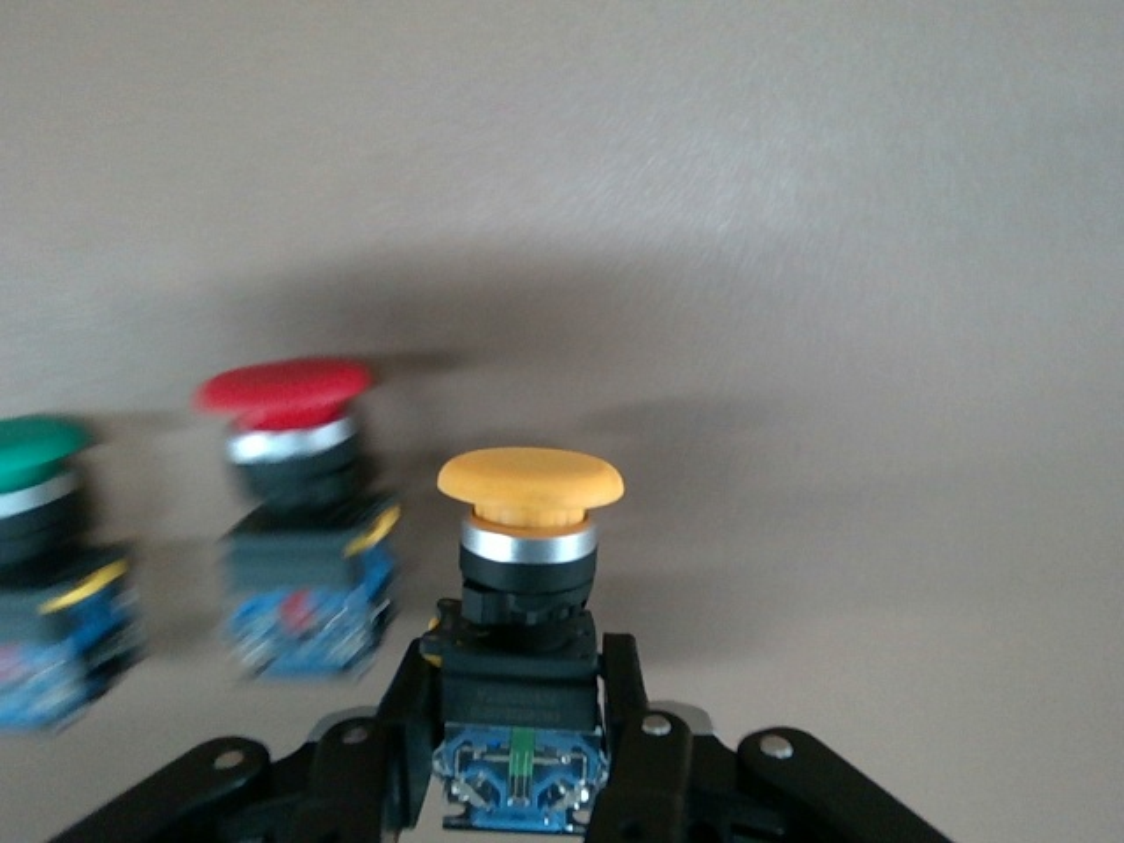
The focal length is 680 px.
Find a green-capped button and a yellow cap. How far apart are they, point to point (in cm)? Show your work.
Green-capped button: at (37, 443), depth ~ 17.4 cm
Yellow cap: at (517, 487), depth ~ 13.9 cm
Offset across the image ~ 12.7 cm
Depth offset = 17.4 - 13.9 = 3.5 cm
Straight-line distance = sqrt(offset across the image**2 + depth offset**2) = sqrt(12.7**2 + 3.5**2) = 13.2 cm
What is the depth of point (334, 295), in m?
0.181
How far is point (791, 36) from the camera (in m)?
0.165
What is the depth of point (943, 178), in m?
0.172
